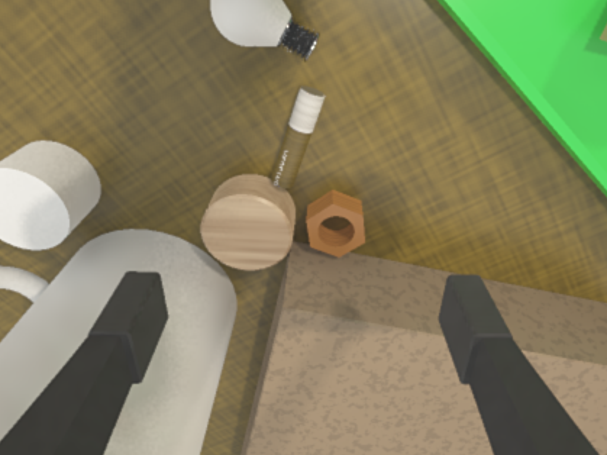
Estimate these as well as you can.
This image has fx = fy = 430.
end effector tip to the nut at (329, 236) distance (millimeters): 88
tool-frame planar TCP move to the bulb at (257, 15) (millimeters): left by 16, up by 66
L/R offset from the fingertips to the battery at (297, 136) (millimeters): left by 4
